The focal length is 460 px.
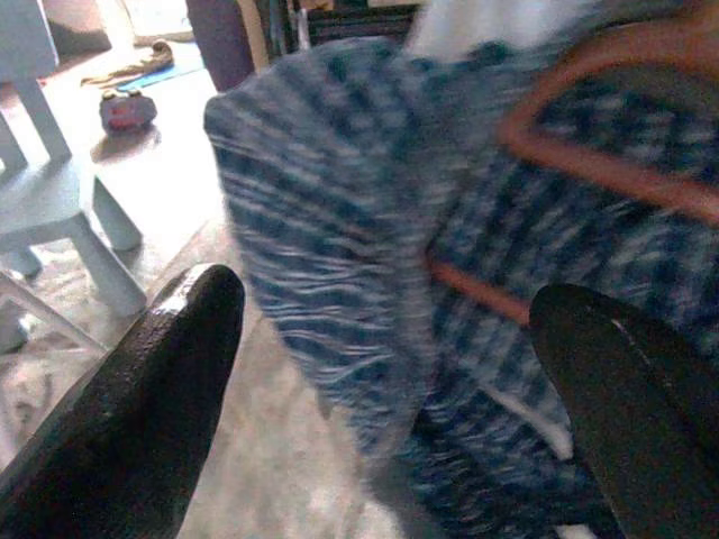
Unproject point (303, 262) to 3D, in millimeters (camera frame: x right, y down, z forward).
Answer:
(-26, -3, 201)

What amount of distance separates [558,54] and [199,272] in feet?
0.37

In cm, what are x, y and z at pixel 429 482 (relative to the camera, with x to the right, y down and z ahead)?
(3.7, 11.8, 25.0)

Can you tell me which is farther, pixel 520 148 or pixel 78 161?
pixel 78 161

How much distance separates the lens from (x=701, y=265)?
0.12 meters

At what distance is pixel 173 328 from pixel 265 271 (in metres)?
0.15

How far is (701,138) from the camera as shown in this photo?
119 millimetres

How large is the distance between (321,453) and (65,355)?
56.9 cm

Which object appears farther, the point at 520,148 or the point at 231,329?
the point at 520,148

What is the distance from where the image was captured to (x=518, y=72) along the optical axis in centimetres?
13.4

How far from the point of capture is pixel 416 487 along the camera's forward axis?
0.830 ft

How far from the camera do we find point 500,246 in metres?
0.17

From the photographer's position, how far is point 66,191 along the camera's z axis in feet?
2.92

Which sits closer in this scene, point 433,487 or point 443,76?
point 443,76

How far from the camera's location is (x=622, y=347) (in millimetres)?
70

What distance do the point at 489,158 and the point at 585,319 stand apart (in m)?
0.09

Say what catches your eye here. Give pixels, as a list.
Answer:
- orange hanger (584, 157)

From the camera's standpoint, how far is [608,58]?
0.12 m
